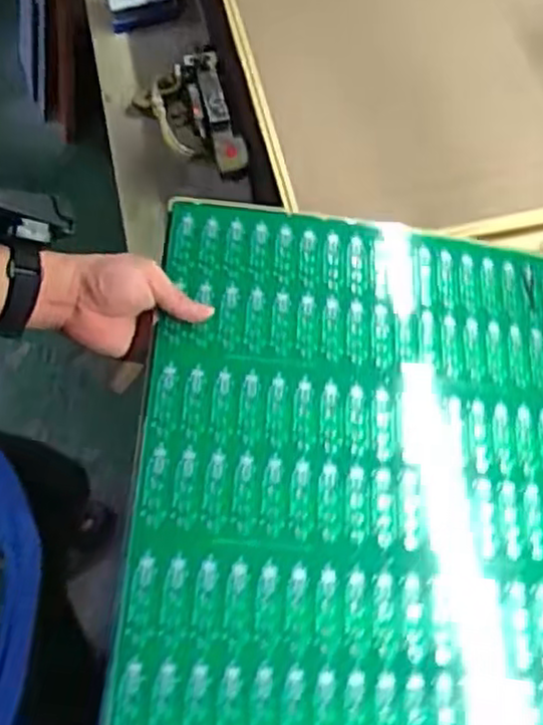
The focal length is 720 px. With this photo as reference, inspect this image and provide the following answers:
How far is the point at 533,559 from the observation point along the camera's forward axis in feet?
2.019

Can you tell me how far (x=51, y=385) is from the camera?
5.567 ft

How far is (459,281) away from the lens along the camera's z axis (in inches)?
26.94

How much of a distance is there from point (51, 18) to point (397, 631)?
5.559 ft

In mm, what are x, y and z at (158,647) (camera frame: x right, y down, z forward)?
(-79, 194, 534)

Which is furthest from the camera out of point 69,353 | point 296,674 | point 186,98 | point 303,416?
point 69,353

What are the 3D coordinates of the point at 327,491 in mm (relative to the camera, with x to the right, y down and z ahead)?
(45, 100, 594)

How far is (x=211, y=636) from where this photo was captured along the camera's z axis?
0.544m

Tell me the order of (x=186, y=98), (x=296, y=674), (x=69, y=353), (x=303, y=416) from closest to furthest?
(x=296, y=674) < (x=303, y=416) < (x=186, y=98) < (x=69, y=353)

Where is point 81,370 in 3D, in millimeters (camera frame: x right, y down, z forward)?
(-443, 13, 1710)

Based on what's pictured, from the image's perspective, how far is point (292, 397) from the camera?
612mm

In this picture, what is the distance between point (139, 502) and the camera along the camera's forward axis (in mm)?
560

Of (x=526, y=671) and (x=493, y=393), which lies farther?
(x=493, y=393)

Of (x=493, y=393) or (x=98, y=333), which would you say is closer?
(x=98, y=333)

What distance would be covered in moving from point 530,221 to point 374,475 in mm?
396

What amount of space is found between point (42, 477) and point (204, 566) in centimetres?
46.4

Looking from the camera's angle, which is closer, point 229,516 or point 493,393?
point 229,516

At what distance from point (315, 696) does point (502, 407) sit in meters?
0.284

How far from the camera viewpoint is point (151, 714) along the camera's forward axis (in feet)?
1.706

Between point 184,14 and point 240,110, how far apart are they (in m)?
0.336

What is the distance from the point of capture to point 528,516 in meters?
0.627

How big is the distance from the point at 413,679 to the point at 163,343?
0.316m

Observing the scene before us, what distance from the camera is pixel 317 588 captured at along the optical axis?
568 millimetres
